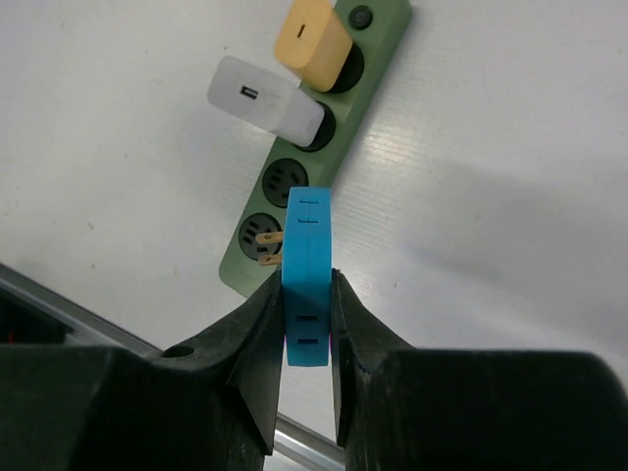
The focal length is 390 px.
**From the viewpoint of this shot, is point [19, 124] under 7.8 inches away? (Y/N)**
N

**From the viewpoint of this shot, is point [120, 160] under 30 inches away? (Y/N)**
Y

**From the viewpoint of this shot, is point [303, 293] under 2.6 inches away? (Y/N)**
N

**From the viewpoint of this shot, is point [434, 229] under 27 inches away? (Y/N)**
Y

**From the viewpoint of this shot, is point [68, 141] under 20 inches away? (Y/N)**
Y

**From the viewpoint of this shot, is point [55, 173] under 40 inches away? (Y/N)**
Y

